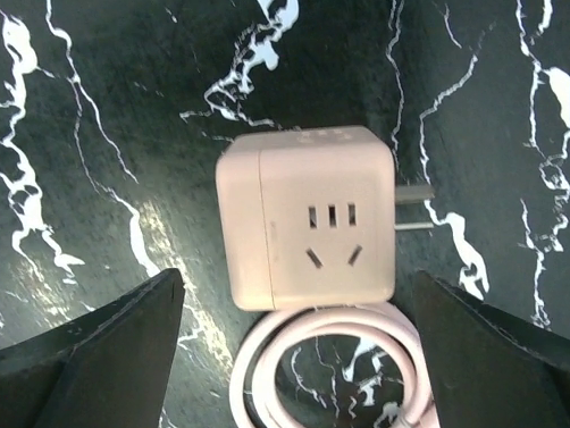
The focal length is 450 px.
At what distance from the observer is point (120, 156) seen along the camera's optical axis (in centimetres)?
19.7

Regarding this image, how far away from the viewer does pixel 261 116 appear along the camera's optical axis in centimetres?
19.0

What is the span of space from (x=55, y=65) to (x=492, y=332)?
0.617 ft

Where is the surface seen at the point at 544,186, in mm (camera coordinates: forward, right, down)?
(196, 118, -12)

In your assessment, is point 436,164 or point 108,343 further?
point 436,164

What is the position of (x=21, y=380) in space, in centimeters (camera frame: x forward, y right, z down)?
(6.6, -3.9, 2.4)

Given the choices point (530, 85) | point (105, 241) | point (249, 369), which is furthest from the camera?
point (249, 369)

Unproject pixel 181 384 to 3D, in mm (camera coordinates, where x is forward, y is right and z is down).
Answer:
(234, -55, 90)

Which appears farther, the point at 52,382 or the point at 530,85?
the point at 530,85

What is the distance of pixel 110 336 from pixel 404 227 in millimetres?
143

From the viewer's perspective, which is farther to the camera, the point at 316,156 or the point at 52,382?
the point at 316,156

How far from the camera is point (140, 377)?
111 millimetres

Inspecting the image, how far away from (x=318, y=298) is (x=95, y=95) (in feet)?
0.411

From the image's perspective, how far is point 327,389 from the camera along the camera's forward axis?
0.765ft

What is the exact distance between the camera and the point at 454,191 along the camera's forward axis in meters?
0.198

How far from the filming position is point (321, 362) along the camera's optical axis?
22.8 cm

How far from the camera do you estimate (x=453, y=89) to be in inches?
7.27

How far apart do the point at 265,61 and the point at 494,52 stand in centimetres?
9.4

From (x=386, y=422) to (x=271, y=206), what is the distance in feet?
0.536

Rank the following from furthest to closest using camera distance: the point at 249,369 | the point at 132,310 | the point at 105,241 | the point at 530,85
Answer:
the point at 249,369 > the point at 105,241 > the point at 530,85 > the point at 132,310

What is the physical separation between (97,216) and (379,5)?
15.2cm

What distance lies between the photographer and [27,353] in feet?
0.268

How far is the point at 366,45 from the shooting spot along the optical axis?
7.11 inches
